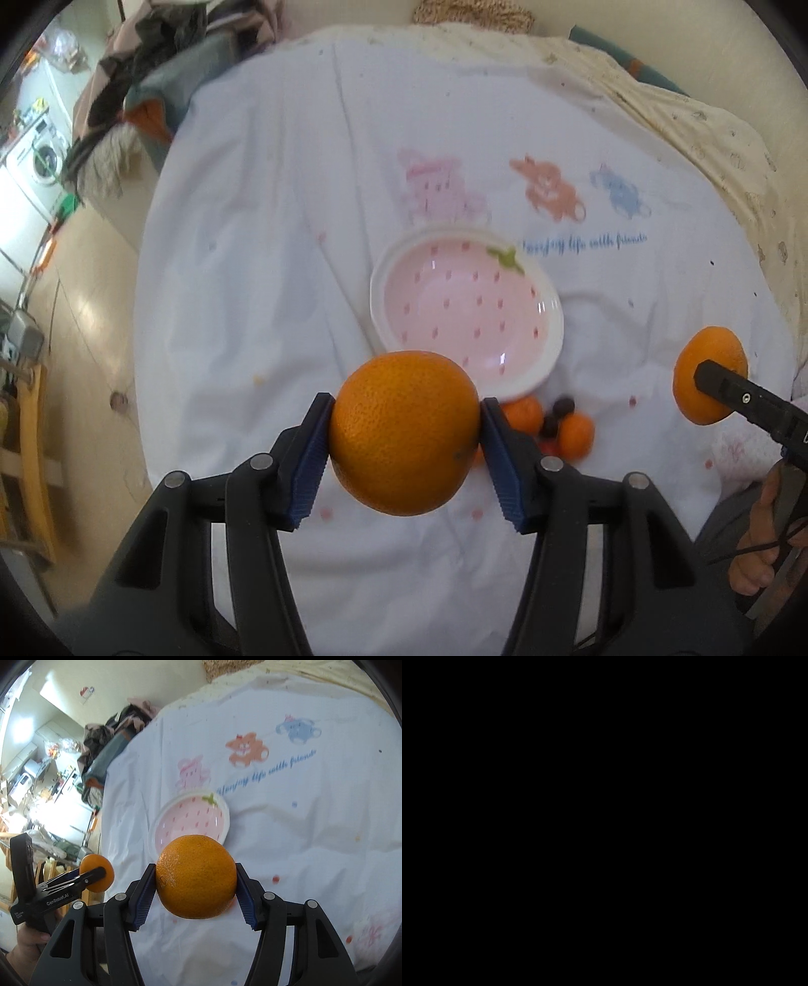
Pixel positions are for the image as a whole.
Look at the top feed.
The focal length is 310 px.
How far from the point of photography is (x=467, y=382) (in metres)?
0.109

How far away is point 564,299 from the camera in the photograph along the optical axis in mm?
324

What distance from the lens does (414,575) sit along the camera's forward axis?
0.188m

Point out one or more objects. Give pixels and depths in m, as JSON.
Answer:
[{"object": "orange", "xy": [404, 430], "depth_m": 0.090}, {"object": "cloth-covered table", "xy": [243, 302], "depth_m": 0.274}, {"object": "strawberry plate", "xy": [554, 323], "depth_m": 0.298}]

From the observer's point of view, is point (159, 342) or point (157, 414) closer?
point (157, 414)

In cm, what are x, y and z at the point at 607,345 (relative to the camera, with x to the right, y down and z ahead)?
(22.8, 2.4, 29.9)

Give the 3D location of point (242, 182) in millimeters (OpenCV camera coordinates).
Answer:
(-213, -185, 336)

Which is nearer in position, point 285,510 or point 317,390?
point 285,510

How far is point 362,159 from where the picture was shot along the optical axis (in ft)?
1.247

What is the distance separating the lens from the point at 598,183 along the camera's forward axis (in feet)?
1.361

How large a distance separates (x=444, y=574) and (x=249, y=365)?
0.793 ft

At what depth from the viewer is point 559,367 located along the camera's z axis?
0.287 meters

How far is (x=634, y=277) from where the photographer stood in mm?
339

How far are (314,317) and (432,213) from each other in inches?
7.59

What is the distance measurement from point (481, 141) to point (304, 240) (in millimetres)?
327

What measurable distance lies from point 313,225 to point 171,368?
22.0 centimetres

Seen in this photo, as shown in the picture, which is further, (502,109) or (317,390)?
(502,109)

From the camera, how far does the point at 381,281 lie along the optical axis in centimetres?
29.7
